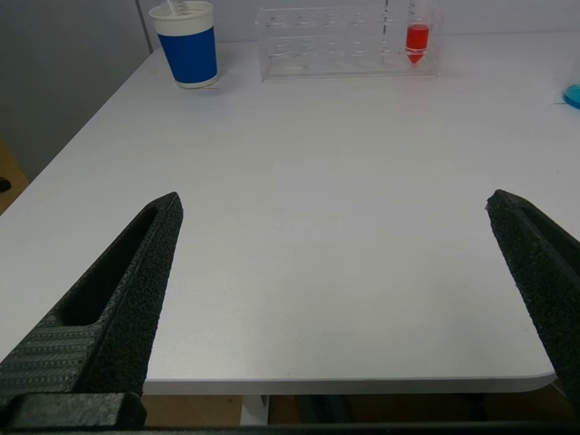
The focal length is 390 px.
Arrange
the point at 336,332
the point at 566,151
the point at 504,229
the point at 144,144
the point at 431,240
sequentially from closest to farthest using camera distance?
the point at 504,229 < the point at 336,332 < the point at 431,240 < the point at 566,151 < the point at 144,144

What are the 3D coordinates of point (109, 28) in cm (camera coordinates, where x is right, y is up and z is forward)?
(-33.8, 35.5, 74.1)

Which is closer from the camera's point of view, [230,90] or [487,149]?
[487,149]

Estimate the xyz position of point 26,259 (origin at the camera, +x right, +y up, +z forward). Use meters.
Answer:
(-0.202, -0.032, 0.308)

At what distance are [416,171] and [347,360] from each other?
0.198 meters

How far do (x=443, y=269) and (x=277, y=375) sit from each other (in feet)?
0.438

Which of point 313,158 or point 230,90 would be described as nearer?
point 313,158

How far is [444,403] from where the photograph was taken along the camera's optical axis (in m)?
0.242

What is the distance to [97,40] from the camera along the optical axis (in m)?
0.758

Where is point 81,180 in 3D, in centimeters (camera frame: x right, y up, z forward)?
(-20.1, 3.5, 38.5)

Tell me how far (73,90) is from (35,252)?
0.676 metres

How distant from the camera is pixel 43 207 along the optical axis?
0.358 metres

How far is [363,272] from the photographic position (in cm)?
27.1

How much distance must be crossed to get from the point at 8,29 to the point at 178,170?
66.2 centimetres

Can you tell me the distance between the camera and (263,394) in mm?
225

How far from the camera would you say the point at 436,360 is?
0.219 m

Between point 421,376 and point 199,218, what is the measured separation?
0.679 feet

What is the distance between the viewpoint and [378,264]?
27.5cm

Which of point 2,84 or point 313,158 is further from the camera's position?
point 2,84

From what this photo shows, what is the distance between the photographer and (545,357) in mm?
213

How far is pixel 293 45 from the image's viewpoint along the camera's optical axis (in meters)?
0.549

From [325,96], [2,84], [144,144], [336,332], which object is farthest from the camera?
[2,84]

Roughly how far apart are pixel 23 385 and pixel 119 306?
21 millimetres
